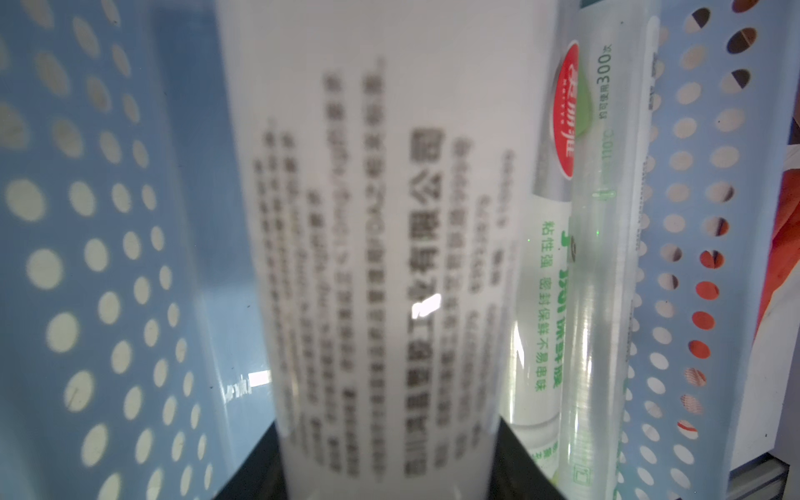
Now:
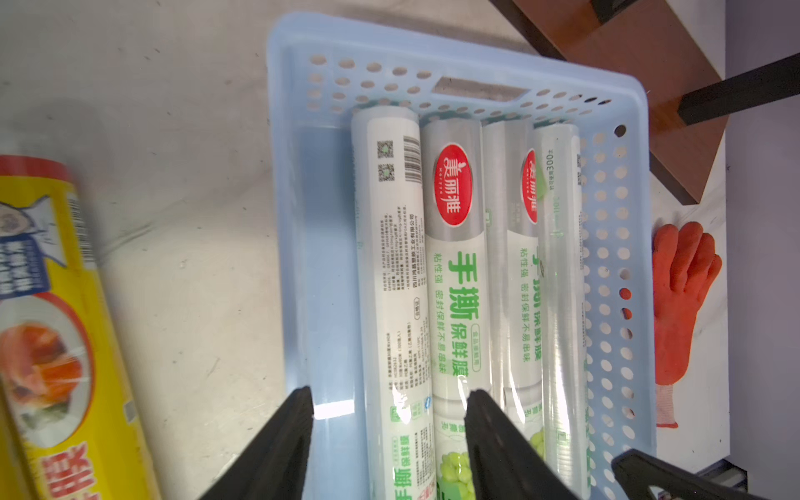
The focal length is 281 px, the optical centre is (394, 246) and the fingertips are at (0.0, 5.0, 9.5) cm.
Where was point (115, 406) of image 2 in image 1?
out of view
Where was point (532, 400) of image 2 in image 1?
[546, 440]
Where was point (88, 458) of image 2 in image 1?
out of view
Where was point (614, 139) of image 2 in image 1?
[727, 20]
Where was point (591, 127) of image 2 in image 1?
[685, 2]
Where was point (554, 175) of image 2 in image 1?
[609, 92]
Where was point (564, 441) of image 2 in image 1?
[584, 484]
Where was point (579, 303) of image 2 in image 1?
[625, 300]
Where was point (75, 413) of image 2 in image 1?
out of view
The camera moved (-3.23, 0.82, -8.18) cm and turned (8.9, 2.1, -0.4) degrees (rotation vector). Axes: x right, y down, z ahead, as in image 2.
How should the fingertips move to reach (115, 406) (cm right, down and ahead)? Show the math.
In image 1: out of view, so can't triangulate
Depth ≈ 15.4 cm
Right of the camera ≈ -15.4 cm
Down from the camera ≈ 8.3 cm
Offset = (right, down, depth) - fingertips = (-15.4, 8.3, 15.4) - (0.0, 5.0, 9.5) = (-15.4, 3.3, 5.9) cm
Would closing now pinch that exact spot? no
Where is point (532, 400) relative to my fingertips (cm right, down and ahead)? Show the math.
In image 1: (546, 440)
Lens distortion: small
With the camera's turn undone = (546, 440) rotated by (-8.9, -2.1, 0.4) degrees = (550, 509)
Shift in y = 509 - 400 = 109 px
Pixels from centre = 509 - 246 = 263 px
Depth = (focal length · move down - pixels from centre · move ahead) / shift = (281 · 0.82 - 263 · (-8.18)) / 109 = (230.42 - (-2151.34)) / 109 = 2381.76 / 109 = 21.9 cm
Right of the camera ≈ 10.7 cm
Down from the camera ≈ 11.3 cm
Offset = (right, down, depth) - fingertips = (10.7, 11.3, 21.9) - (0.0, 5.0, 9.5) = (10.7, 6.3, 12.4) cm
Would closing now pinch that exact spot? no
